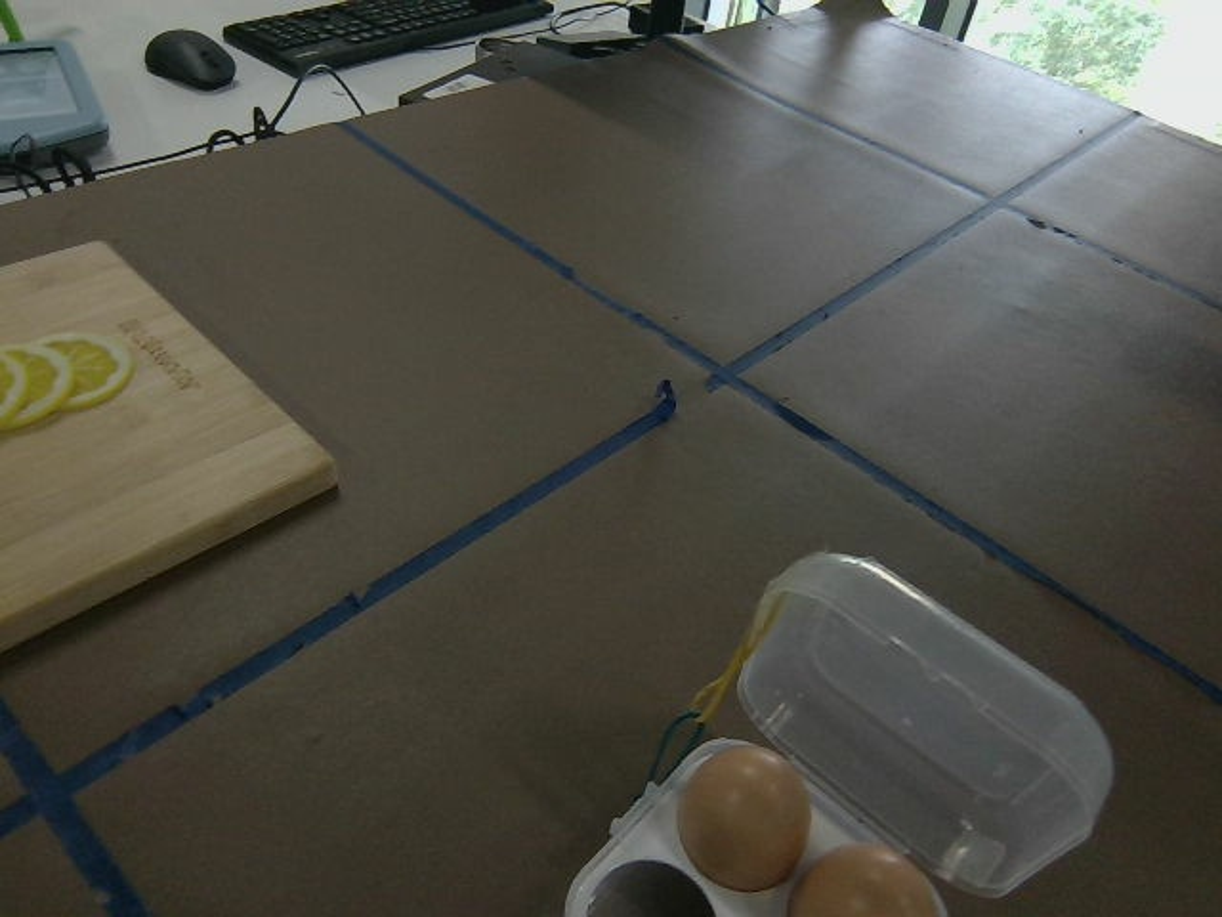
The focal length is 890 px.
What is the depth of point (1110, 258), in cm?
73.0
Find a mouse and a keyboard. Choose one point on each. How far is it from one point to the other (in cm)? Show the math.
Mouse: at (188, 60), depth ~ 92.7 cm
Keyboard: at (380, 29), depth ~ 108.4 cm
Offset in the image plane ~ 19.4 cm
Depth offset = 108.4 - 92.7 = 15.7 cm
Total distance = sqrt(offset in the image plane**2 + depth offset**2) = sqrt(19.4**2 + 15.7**2) = 25.0 cm
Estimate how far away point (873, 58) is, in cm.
101.9
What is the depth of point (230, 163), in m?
0.64
